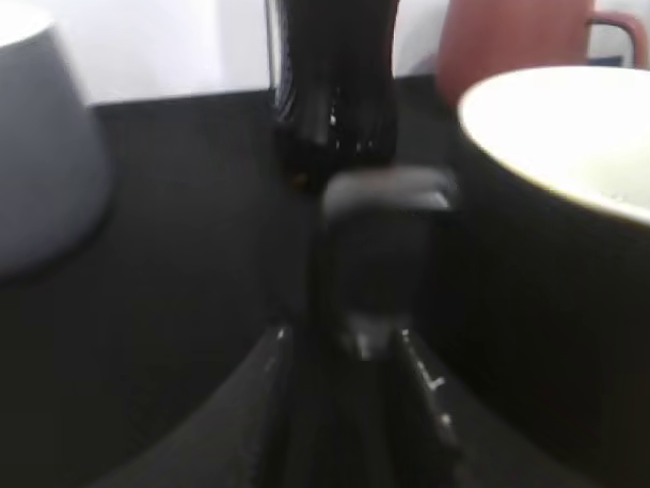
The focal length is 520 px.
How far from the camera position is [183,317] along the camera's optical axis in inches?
6.91

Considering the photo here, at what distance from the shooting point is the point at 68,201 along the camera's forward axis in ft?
0.641

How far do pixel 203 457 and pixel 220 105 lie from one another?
28.2 cm

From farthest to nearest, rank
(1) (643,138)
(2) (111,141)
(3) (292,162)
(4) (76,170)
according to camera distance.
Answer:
(2) (111,141)
(3) (292,162)
(4) (76,170)
(1) (643,138)

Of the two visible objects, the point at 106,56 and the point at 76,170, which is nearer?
the point at 76,170

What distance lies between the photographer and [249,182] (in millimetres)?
248

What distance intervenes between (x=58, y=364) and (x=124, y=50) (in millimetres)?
229

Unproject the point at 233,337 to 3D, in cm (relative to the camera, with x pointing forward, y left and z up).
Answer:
(16.8, 2.9, -3.0)

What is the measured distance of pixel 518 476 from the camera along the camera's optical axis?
0.068 metres

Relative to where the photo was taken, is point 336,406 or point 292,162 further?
point 292,162

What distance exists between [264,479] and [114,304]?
0.341ft

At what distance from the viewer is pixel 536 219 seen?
9.2 cm

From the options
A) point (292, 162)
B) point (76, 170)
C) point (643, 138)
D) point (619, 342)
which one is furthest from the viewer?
point (292, 162)

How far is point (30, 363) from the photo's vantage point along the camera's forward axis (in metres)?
0.160

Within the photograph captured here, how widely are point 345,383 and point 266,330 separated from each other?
0.032 m

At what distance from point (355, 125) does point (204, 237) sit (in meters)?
0.080

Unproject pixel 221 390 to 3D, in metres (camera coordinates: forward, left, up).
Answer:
(0.095, 0.018, -0.026)

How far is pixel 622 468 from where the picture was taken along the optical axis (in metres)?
0.105

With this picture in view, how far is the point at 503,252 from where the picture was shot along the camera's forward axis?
10.0 centimetres

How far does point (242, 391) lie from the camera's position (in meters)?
0.094

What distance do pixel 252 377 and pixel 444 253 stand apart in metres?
0.049

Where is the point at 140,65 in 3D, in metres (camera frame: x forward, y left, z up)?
(0.329, 0.116, 0.112)

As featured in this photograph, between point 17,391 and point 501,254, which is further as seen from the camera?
point 17,391
